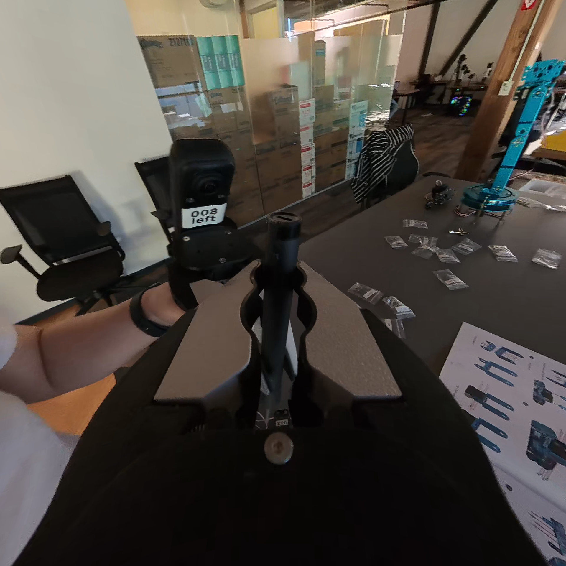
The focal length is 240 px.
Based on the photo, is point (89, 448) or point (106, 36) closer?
point (89, 448)

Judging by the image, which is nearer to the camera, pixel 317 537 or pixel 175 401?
pixel 317 537

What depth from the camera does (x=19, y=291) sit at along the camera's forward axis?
187.4 cm

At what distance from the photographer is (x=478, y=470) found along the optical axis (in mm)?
50

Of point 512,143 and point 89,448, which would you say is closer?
point 89,448

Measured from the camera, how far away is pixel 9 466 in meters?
0.194

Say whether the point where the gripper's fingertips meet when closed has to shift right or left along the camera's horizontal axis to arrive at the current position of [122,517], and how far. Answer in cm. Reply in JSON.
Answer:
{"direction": "left", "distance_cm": 2.6}

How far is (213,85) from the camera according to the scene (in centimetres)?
213.4

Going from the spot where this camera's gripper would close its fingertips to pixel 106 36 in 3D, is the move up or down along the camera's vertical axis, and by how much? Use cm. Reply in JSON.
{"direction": "up", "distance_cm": 159.5}

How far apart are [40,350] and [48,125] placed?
6.878ft

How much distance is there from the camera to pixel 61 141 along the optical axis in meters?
1.632

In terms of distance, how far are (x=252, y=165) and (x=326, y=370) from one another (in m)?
3.030

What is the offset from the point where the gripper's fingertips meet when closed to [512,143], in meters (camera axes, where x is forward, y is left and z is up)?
(0.395, -0.532, 0.310)

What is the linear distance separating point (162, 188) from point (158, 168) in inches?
6.22

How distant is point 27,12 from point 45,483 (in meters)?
2.360

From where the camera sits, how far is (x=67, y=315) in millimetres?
2071

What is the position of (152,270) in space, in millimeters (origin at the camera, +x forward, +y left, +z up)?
(2465, 1354, 130)

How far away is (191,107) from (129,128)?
0.585 metres

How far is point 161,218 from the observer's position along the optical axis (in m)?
1.811

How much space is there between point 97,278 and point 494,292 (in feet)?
6.815

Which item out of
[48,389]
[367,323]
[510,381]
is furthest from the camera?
[510,381]

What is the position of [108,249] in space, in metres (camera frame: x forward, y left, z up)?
(2.005, 1.477, 0.285)

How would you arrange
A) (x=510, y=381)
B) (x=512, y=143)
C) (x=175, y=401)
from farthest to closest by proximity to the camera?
(x=512, y=143) → (x=510, y=381) → (x=175, y=401)

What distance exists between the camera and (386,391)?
0.214 feet

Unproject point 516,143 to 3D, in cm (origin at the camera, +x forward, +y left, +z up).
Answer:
(54.5, -53.5, 32.0)

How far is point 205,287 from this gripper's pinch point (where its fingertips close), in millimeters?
73

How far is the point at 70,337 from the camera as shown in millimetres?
299
